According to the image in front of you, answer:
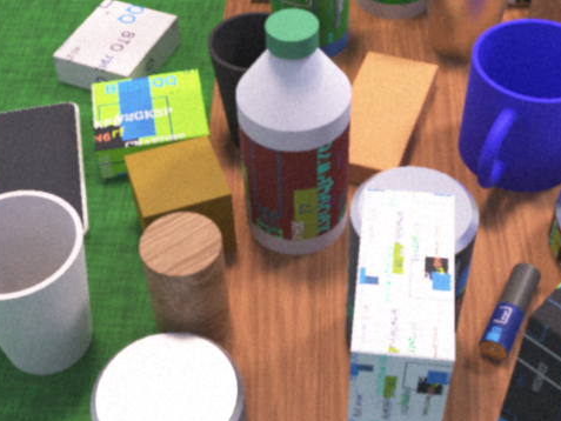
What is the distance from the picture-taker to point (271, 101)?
515 millimetres

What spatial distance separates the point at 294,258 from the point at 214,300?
0.093 meters

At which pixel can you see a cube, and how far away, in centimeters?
(182, 186), 56.8 centimeters

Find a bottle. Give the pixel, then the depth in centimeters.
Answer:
[294, 139], 52.1 centimeters

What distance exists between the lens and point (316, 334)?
559 mm

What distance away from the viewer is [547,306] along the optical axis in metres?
0.344

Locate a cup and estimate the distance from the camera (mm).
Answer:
(20, 260), 551 mm

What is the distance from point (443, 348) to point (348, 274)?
0.518 ft

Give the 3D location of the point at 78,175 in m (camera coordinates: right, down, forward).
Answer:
(-0.146, -0.025, 0.648)

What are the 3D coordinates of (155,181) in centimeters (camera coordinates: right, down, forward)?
(-7.9, -1.8, 57.1)

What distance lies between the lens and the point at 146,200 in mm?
561

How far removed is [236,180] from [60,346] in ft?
0.606

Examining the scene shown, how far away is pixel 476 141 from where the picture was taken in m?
0.625

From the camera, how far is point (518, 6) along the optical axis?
2.544 ft

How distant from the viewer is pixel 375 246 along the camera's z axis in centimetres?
37.9

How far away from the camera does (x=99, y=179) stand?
2.155ft
